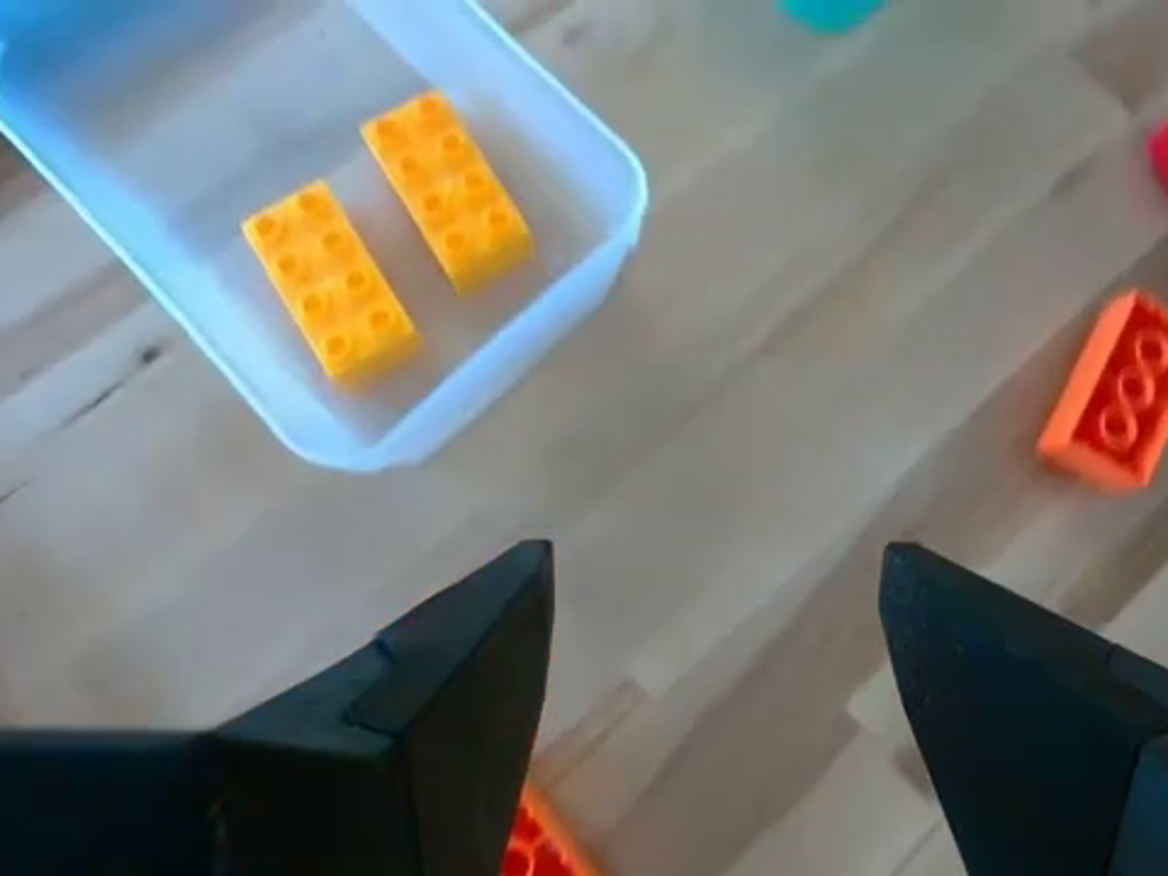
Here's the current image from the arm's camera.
In a mirror-image copy of this photo, is the orange block at pixel [1137, 366] to the left or right of the yellow studded block at pixel [424, 147]? -> Left.
Imagine looking back at the camera from the far side of the scene. Would the yellow studded block at pixel [424, 147] be on your left or right compared to the orange block at pixel [1137, 366]? -> Right.
